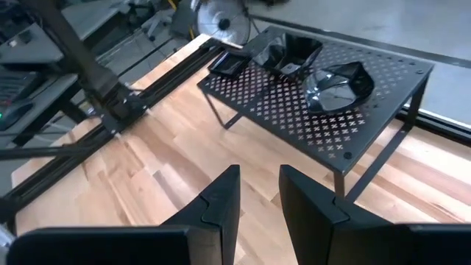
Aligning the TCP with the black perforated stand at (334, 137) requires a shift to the right.
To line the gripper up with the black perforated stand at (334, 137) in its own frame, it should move 11 cm right and 6 cm down.
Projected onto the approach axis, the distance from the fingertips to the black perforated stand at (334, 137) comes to 19 cm.
